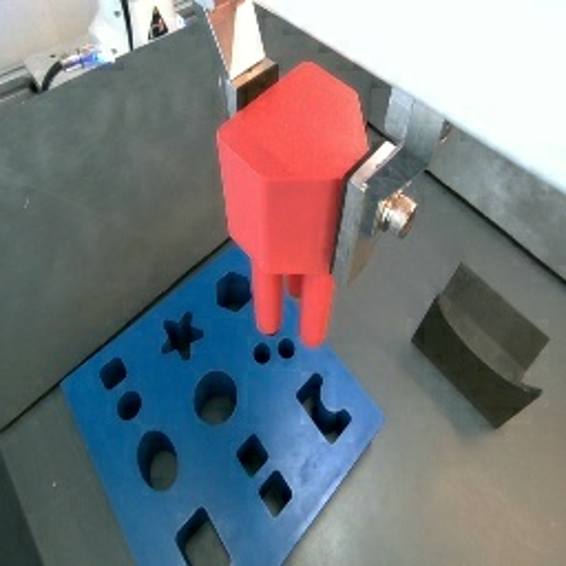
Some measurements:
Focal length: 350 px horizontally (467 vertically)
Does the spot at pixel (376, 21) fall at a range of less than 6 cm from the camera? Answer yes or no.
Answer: No
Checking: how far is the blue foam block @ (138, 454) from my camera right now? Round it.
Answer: That's 32 cm.
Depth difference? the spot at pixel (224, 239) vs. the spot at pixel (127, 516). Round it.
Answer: That's about 21 cm.
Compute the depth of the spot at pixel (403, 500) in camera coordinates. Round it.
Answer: I'd estimate 36 cm.
